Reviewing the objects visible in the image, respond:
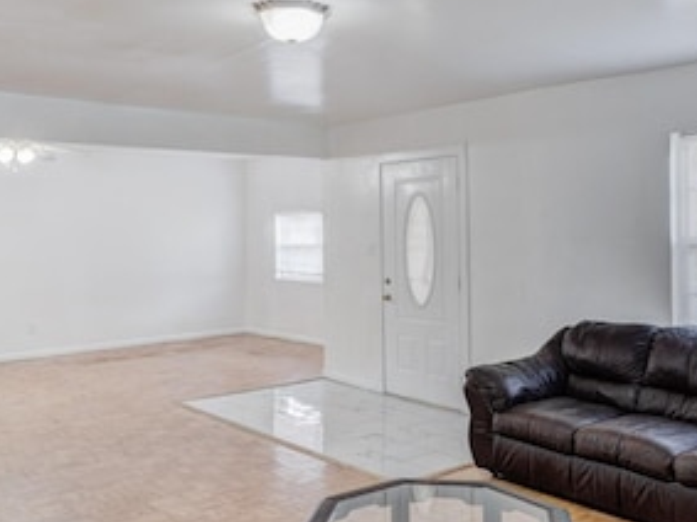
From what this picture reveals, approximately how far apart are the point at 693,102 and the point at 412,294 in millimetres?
2751

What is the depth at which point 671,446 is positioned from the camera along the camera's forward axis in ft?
11.4

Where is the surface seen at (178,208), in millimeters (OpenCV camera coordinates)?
(-2137, -688, 9611)

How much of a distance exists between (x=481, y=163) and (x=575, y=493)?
2.60 m

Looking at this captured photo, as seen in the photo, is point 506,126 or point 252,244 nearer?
point 506,126

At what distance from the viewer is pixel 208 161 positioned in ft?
32.1

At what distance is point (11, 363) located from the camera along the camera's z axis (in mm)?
8216

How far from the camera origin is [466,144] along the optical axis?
5.68 meters

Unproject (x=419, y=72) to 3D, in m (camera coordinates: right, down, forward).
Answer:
(0.44, -1.16, 4.53)

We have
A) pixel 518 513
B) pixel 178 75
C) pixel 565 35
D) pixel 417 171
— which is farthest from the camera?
pixel 417 171

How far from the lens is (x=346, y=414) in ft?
19.2

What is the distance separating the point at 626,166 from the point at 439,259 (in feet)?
5.90

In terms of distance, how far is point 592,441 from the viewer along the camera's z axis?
3742 mm

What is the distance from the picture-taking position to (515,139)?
529cm

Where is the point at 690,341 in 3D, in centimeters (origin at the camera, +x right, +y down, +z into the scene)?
(186, 43, 402)

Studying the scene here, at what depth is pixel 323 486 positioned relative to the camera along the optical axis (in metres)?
4.28

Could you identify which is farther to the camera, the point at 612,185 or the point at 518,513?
the point at 612,185

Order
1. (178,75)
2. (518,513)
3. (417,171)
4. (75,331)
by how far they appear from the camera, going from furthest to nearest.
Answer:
(75,331), (417,171), (178,75), (518,513)

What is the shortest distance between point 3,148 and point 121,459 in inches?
151

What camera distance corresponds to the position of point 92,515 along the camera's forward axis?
3928 mm

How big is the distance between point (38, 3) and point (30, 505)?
257 cm

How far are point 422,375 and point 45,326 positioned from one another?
15.3 feet
